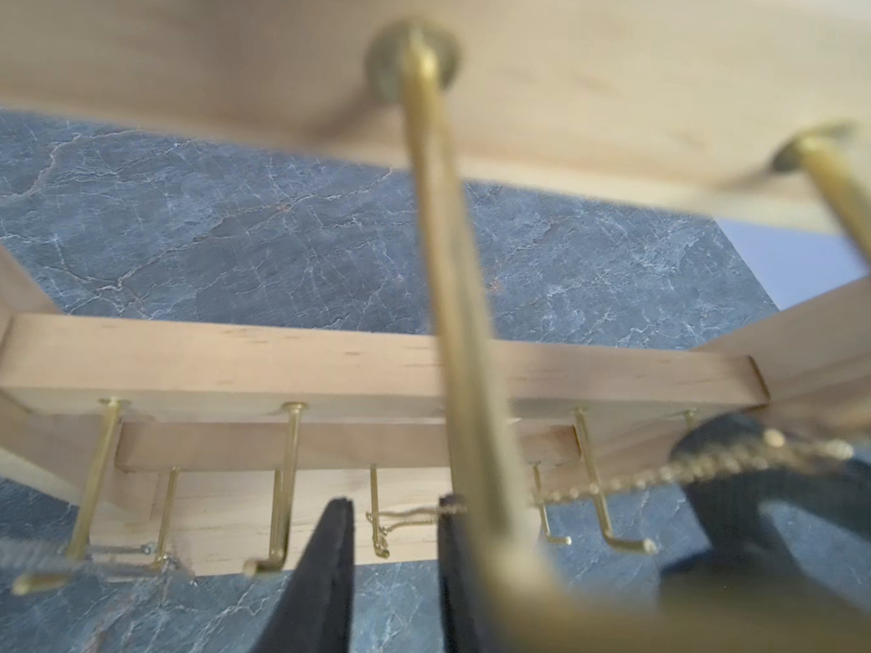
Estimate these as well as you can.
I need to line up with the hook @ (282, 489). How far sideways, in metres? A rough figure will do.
My estimate is 0.03 m left.
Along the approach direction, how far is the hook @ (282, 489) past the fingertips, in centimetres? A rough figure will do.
About 1 cm.
